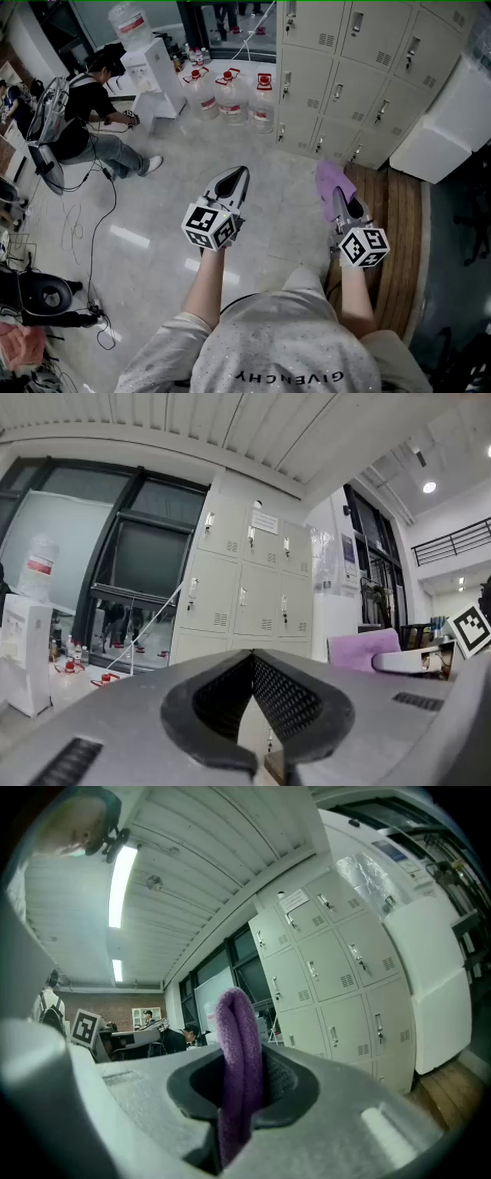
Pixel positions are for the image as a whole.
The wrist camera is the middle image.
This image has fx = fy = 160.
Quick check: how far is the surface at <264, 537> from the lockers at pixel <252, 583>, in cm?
Estimated: 35.4 cm.

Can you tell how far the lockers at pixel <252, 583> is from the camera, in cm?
The lockers at pixel <252, 583> sits about 98.6 cm away.

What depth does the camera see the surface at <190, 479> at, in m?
That's 1.632 m.

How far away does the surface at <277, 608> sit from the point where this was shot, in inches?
40.5 in or so.

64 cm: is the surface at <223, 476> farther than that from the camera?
yes

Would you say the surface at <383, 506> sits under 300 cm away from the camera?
no

